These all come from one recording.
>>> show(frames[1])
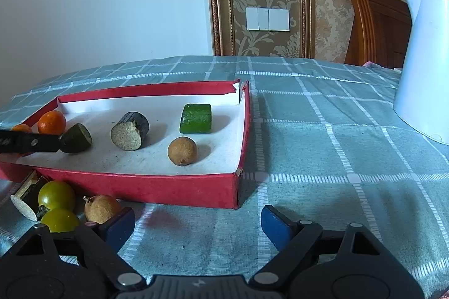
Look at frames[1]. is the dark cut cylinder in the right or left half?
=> left
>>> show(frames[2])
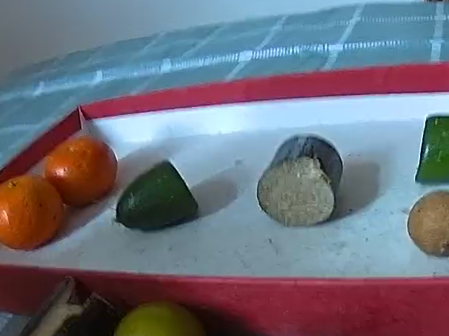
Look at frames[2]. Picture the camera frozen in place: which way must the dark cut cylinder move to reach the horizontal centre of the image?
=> left
